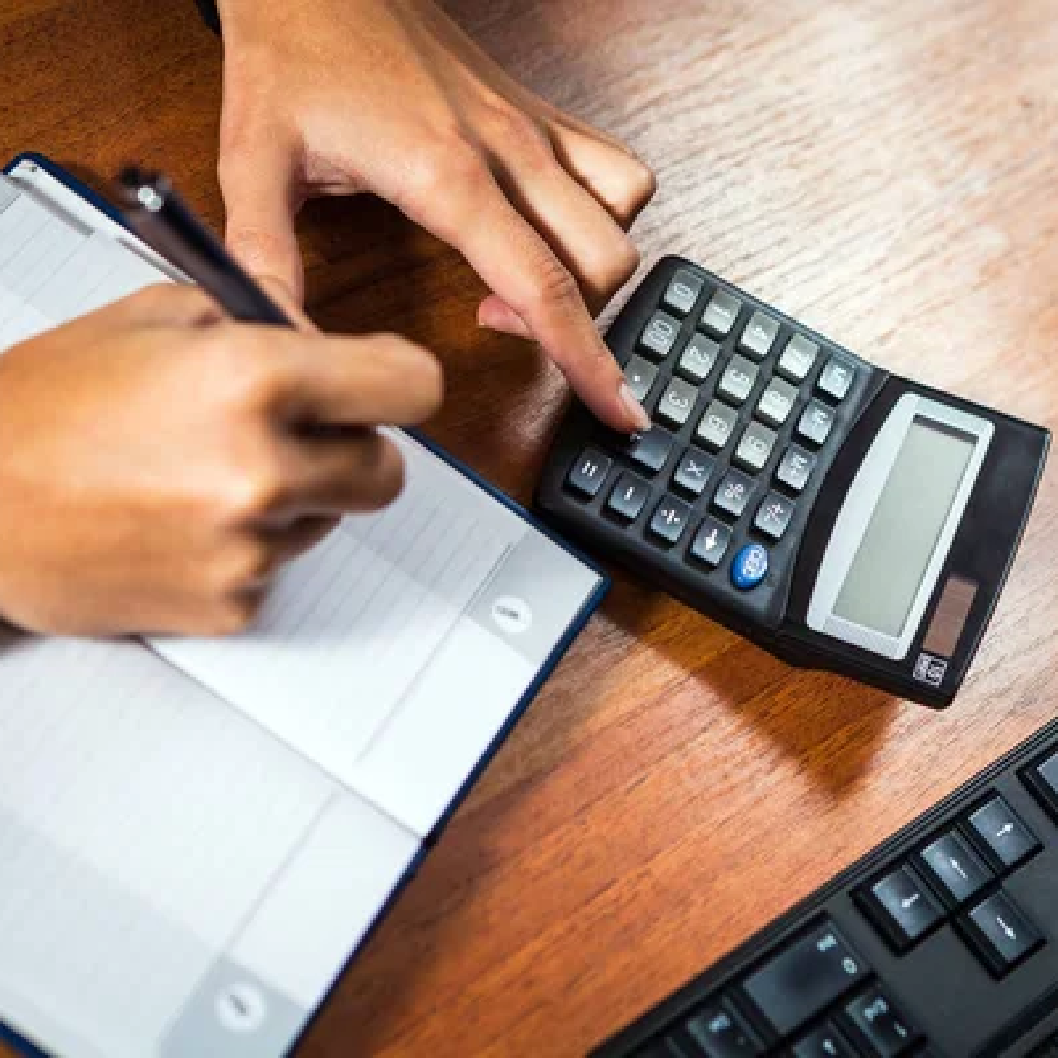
[request] Quick check: width of the black pen at [194, 247] (cm)?
[reply] 1.1
[request] How wide is the calculator at [797, 490] from the gripper's point of view (cm)?
[reply] 9.0
[request] How long is the calculator at [797, 490] from one end to the other (cm)?
[reply] 14.3
[request] Between the calculator at [797, 490] and the black pen at [194, 247], what's closest to the camera?
[reply] black pen
[request] From the image, estimate how long the calculator display screen at [905, 527] really is. Use cm.
[reply] 6.7
